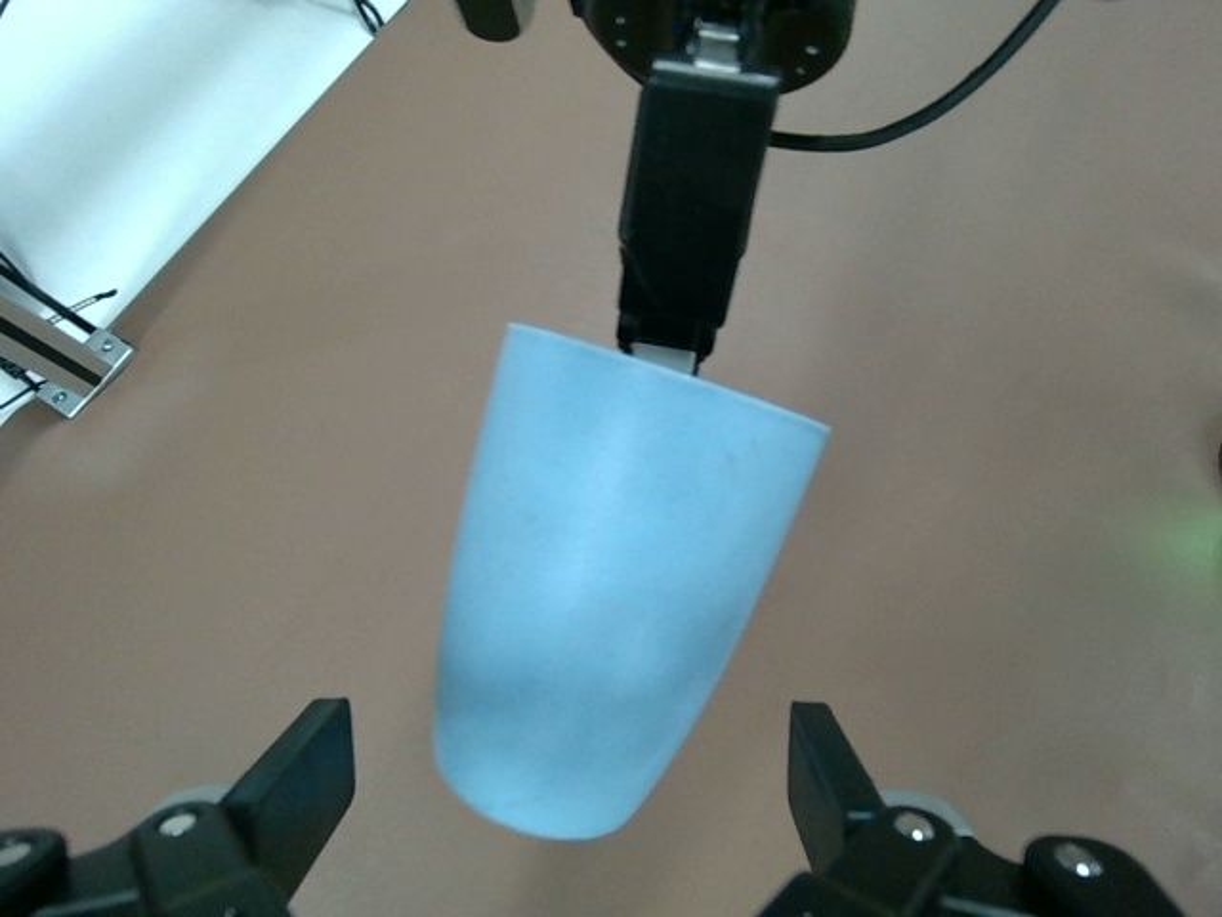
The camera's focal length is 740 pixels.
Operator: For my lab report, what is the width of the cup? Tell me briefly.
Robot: It's about 7.2 cm across.
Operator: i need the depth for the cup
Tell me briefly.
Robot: Maybe 15.2 cm.
